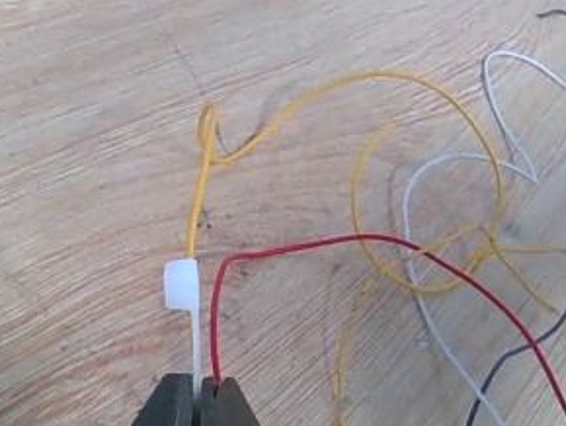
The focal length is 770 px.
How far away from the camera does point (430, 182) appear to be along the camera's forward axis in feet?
1.131

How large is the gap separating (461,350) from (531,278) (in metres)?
0.073

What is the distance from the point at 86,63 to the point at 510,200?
0.686ft

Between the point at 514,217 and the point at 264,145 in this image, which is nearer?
the point at 264,145

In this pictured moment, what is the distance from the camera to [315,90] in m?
0.336

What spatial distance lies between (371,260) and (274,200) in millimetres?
44

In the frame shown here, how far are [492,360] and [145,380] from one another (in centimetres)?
14.8

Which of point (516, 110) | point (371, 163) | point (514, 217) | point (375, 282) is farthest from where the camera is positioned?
point (516, 110)

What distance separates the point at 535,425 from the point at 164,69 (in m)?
0.190

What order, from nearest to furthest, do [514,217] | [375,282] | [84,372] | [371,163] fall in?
1. [84,372]
2. [375,282]
3. [371,163]
4. [514,217]

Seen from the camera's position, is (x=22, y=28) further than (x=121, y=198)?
Yes

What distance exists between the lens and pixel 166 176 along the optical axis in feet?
0.841

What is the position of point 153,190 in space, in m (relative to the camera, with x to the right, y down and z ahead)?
(-0.043, -0.007, 0.249)

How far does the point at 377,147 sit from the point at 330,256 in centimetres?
7.7

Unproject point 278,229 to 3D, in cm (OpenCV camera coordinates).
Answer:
(-0.2, 0.6, 27.2)

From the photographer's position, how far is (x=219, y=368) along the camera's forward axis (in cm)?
22.0

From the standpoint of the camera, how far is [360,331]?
0.264 meters

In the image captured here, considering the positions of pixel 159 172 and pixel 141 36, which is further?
pixel 141 36

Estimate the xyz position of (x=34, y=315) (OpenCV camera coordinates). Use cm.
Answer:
(-6.6, 2.7, 19.7)

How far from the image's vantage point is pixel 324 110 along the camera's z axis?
332 mm

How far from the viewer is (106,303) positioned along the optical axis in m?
0.212

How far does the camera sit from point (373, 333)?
267 millimetres

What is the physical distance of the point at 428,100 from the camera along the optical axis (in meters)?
0.386
